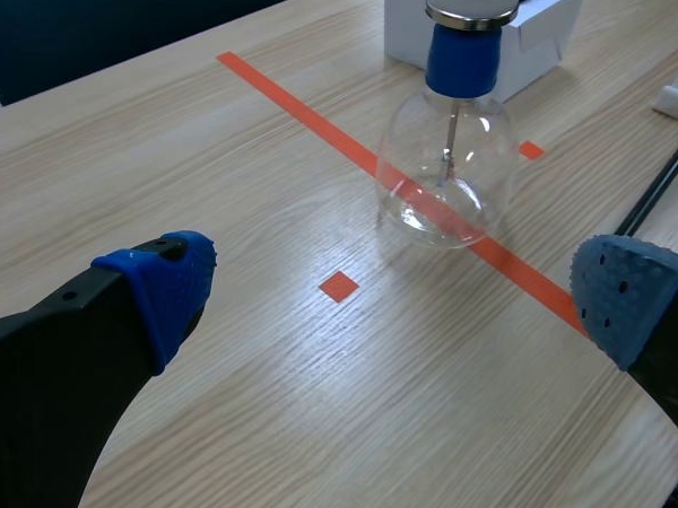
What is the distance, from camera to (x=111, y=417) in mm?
82

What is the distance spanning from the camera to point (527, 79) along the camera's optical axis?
0.43 m

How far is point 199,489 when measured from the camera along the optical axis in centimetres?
22.5

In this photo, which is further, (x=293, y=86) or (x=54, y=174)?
(x=293, y=86)

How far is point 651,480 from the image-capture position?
218 mm

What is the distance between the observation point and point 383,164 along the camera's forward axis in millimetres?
290

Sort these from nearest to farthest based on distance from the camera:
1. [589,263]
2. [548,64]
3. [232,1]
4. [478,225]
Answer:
[589,263] < [478,225] < [548,64] < [232,1]

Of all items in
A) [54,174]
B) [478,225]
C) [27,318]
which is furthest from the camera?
[54,174]

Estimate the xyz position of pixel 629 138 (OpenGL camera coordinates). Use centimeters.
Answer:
(25.9, 10.3, -38.5)

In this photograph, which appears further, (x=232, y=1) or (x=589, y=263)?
(x=232, y=1)

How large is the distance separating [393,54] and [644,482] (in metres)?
0.43

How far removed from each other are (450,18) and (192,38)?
0.41 metres

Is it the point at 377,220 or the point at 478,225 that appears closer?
the point at 478,225

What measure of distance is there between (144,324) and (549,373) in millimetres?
238

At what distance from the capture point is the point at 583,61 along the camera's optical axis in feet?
1.53

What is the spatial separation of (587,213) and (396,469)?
23.8 cm

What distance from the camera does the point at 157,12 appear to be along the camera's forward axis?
0.53m

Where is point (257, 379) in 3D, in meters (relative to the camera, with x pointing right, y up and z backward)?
(-0.048, -0.074, -0.260)

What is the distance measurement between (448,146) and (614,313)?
0.18 metres

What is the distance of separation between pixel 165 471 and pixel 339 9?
54.2 cm

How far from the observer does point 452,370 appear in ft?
0.85

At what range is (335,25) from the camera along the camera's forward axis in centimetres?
53.1

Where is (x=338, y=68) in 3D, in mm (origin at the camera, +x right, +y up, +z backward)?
(0, 197, -471)
